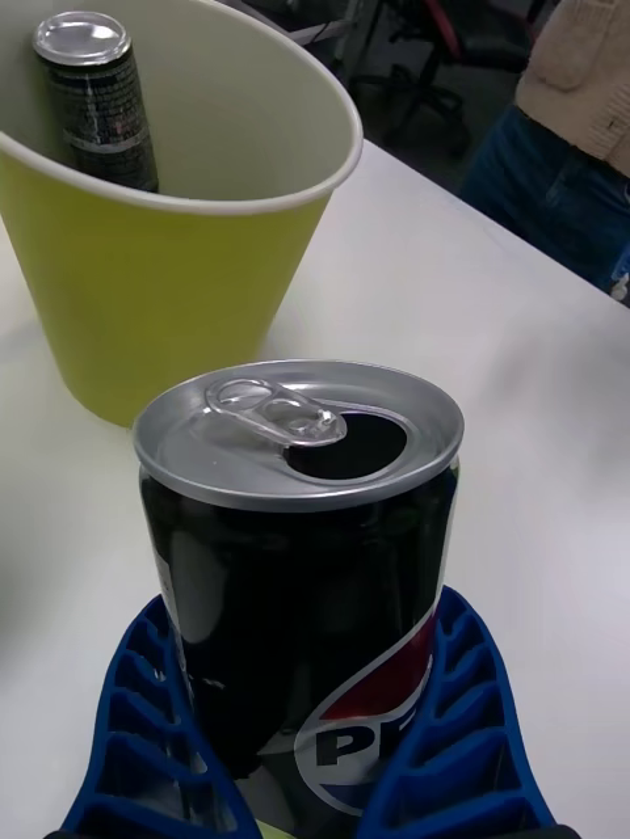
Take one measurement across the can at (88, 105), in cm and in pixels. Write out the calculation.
Actual size: about 5.2 cm
Edges: (55, 113), (141, 94)
Apparent size = sqrt((141 - 55)^2 + (113 - 94)^2) = 88 px
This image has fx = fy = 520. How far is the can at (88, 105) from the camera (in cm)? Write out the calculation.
Depth = focal length * actual size / apparent size = 520 * 5.2 / 88 = 30.7 cm
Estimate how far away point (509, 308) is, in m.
0.615
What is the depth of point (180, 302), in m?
0.266
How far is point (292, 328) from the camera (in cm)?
50.3
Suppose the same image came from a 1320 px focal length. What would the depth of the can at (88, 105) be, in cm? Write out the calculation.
Depth = focal length * actual size / apparent size = 1320 * 5.2 / 88 = 78.0 cm
